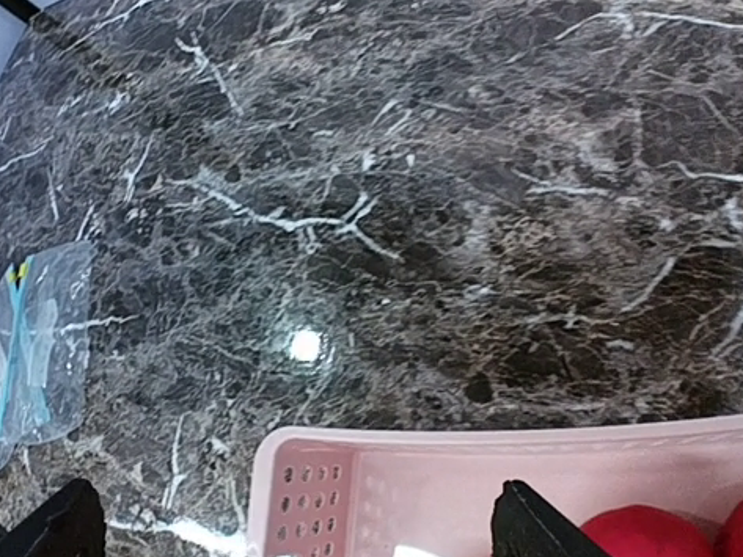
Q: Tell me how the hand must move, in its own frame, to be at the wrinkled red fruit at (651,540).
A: right by 5.4 inches, down by 3.3 inches, forward by 1.1 inches
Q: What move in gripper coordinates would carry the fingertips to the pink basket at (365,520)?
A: right by 1.5 inches, down by 6.8 inches, forward by 4.6 inches
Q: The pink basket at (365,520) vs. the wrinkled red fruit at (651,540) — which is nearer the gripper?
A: the wrinkled red fruit
